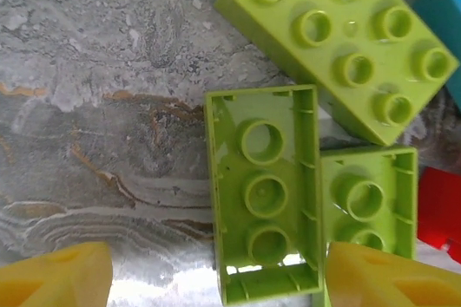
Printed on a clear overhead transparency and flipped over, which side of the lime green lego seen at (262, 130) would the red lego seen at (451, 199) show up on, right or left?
left
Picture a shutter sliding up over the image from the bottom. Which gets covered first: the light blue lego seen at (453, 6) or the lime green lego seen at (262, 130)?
the lime green lego
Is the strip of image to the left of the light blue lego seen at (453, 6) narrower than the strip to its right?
no
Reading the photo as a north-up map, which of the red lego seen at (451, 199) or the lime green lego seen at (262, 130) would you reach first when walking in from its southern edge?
the red lego
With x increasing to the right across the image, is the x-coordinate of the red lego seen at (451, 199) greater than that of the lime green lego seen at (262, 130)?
yes
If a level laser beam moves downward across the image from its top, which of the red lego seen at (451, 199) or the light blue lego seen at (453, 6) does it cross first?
the light blue lego
